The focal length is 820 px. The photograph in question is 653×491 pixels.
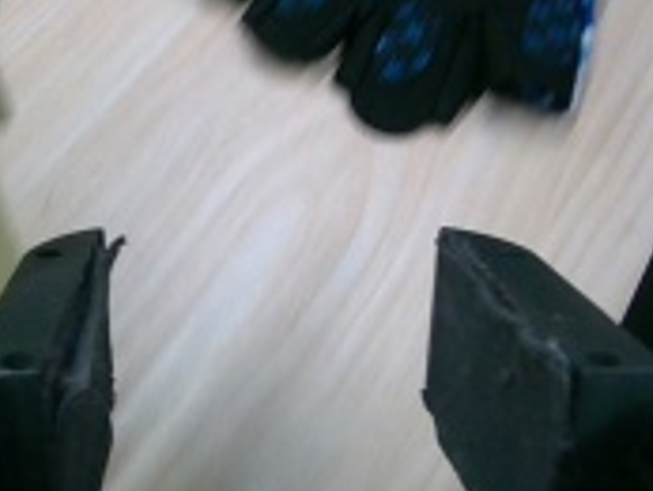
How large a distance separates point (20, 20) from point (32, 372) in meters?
0.143

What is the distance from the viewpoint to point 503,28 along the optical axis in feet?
0.588

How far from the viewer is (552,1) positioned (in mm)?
183

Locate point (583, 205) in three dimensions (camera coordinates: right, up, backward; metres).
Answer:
(0.049, 0.008, -0.170)

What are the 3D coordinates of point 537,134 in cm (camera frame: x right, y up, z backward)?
(4.3, 2.3, -17.9)

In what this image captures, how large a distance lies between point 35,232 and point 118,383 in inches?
1.45

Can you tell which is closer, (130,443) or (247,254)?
(130,443)

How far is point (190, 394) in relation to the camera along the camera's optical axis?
14.0 cm

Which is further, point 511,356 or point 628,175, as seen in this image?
point 628,175

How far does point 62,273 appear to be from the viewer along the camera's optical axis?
84 millimetres

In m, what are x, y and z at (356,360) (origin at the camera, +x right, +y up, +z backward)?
(0.005, -0.020, -0.147)

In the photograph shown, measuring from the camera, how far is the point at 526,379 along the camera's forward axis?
0.079m

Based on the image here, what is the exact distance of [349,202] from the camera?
0.165 meters

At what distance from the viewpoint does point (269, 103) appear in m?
0.177

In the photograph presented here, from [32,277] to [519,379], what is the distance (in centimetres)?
5.1

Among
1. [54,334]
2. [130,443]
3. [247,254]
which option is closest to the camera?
[54,334]

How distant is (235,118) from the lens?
0.572 ft

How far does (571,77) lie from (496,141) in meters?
0.020

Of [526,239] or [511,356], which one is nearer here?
[511,356]

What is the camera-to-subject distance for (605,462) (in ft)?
0.244

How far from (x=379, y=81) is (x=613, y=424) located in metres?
0.114

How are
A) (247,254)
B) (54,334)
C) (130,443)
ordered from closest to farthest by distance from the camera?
(54,334), (130,443), (247,254)
